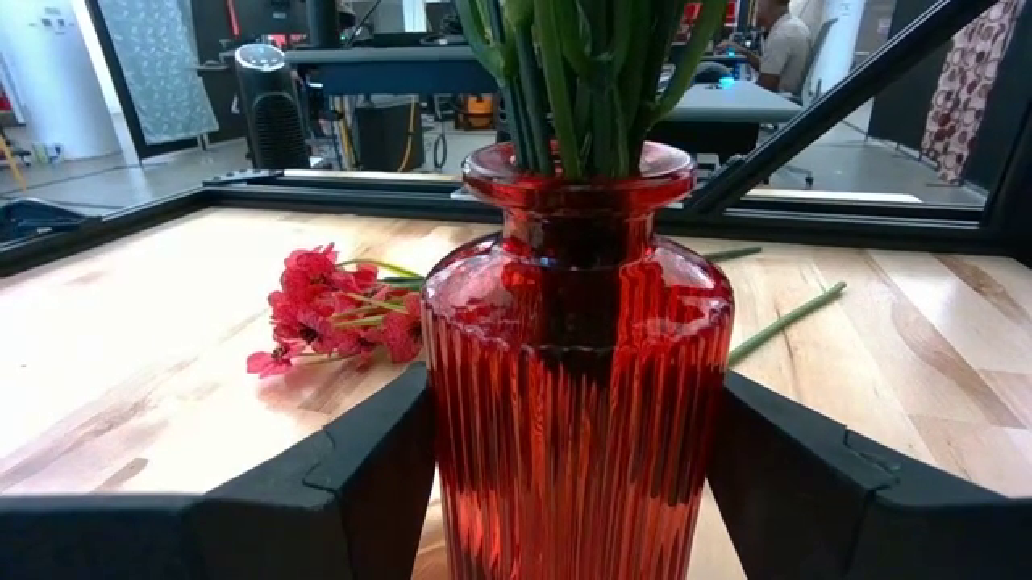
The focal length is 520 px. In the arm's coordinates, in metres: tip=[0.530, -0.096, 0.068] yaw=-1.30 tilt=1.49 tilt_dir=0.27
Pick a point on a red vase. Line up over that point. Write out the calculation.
Red vase: pixel (578, 313)
Where the gripper would land: below the image
Gap right in the image ≈ -0.002 m
Gap up in the image ≈ -0.024 m, after correcting for the viewing angle (in raw pixels, the point is above the landing spot)
Image right, in the arm's axes = (cos(yaw), sin(yaw)) = (cos(-1.30), sin(-1.30)) = (0.267, -0.964)
Image up, in the arm's axes = (-sin(yaw), cos(yaw)) = (0.964, 0.267)
Move = gap right × image right + gap up × image up = -0.002 × (0.267, -0.964) + (-0.024) × (0.964, 0.267) = (-0.024, -0.004) m
New position = tip + move = (0.530, -0.096) + (-0.024, -0.004) = (0.506, -0.100) m
Length of the move = √((-0.024)² + (-0.004)²) = 0.024 m
Lined up before moving (within 0.02 m)? 0.024 ≥ 0.02, so no
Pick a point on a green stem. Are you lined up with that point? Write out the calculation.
Green stem: pixel (823, 300)
Where the gripper would land: below the image
Gap right in the image ≈ 0.175 m
Gap up in the image ≈ 0.198 m
Image right, in the arm's axes = (cos(yaw), sin(yaw)) = (cos(-1.30), sin(-1.30)) = (0.267, -0.964)
Image up, in the arm's axes = (-sin(yaw), cos(yaw)) = (0.964, 0.267)
Move = gap right × image right + gap up × image up = 0.175 × (0.267, -0.964) + 0.198 × (0.964, 0.267) = (0.238, -0.116) m
New position = tip + move = (0.530, -0.096) + (0.238, -0.116) = (0.768, -0.212) m
Length of the move = √(0.238² + (-0.116)²) = 0.265 m
Lined up (within 0.02 m)? 0.265 ≥ 0.02, so no
